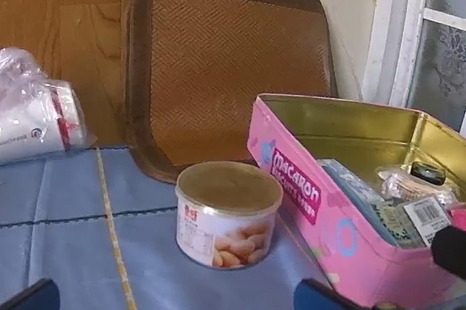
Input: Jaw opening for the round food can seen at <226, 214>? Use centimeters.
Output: 7.8cm
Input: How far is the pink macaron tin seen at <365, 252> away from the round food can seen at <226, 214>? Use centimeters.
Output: 10.5cm
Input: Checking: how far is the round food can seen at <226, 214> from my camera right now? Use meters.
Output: 0.272m
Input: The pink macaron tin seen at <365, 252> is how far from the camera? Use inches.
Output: 9.4in
